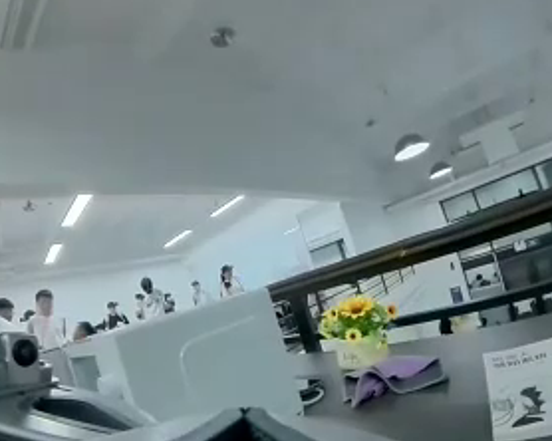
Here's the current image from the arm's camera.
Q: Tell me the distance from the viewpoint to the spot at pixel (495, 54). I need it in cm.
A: Close to 346.8 cm.
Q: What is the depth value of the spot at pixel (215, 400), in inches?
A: 14.2 in from the camera.
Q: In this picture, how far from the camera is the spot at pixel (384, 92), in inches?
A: The depth is 157.5 in.
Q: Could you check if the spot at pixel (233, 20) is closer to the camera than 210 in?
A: Yes.
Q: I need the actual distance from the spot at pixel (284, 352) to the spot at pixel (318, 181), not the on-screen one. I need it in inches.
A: 162.9 in
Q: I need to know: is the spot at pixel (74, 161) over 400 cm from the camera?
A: No.
